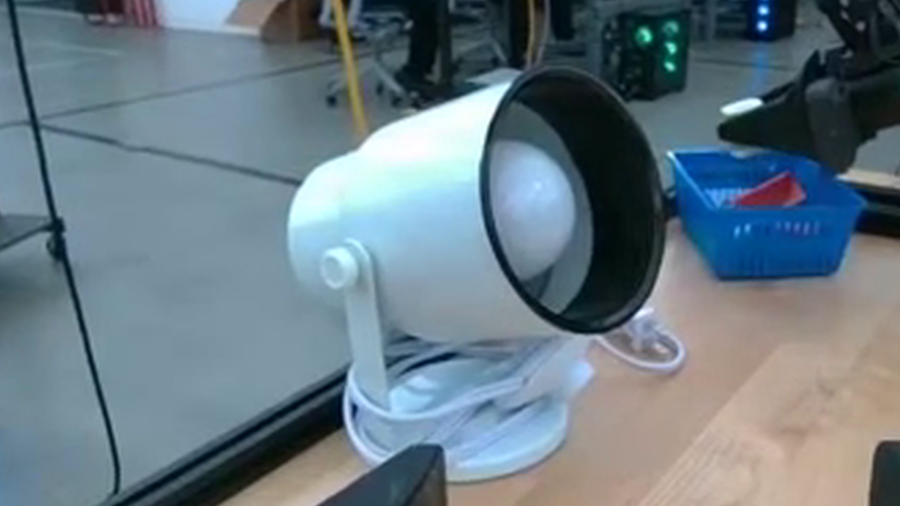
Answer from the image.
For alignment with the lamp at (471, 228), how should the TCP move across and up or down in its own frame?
left 4.8 cm, then down 2.4 cm

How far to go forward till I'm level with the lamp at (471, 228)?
21.6 cm

